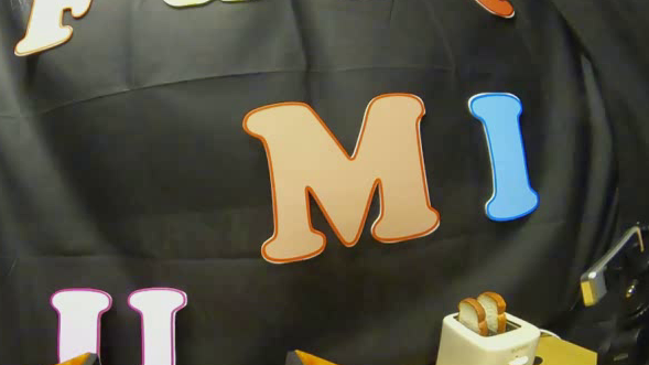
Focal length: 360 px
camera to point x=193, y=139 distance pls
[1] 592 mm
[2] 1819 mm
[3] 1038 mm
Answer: 1
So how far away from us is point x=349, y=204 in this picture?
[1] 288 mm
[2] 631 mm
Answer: 2
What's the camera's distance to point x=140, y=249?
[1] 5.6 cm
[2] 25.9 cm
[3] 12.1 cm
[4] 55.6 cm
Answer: 4
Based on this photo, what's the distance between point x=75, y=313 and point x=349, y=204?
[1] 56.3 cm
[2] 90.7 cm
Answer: 1
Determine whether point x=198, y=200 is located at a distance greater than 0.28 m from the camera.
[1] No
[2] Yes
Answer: 2
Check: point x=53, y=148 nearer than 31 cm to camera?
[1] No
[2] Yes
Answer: 1
